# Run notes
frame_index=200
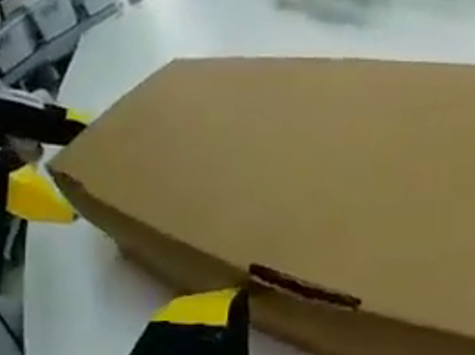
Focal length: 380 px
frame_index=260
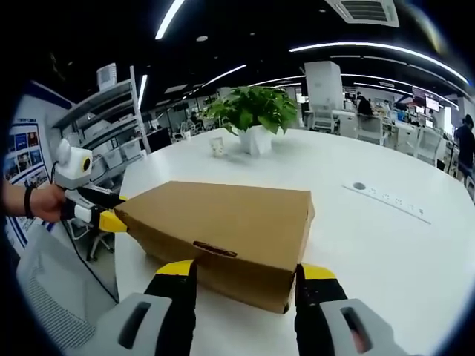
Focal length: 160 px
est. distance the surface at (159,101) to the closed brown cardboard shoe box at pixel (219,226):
701.6 centimeters.
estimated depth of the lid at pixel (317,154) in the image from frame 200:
15.3 centimeters.
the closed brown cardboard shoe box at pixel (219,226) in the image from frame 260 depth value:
13.3 centimeters.
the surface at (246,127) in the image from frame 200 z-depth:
18.9 centimeters.
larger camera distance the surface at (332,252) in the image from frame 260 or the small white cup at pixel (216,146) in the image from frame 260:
The small white cup at pixel (216,146) in the image from frame 260.
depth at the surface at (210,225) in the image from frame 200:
14.6 centimeters.
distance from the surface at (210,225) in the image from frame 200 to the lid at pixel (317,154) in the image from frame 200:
5.2 centimeters.
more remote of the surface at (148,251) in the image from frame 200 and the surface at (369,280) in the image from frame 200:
The surface at (148,251) in the image from frame 200.
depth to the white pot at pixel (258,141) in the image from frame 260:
63.8 centimeters.
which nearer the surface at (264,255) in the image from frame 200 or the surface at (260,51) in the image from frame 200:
The surface at (264,255) in the image from frame 200.
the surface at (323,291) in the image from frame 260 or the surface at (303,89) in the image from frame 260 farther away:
The surface at (303,89) in the image from frame 260.
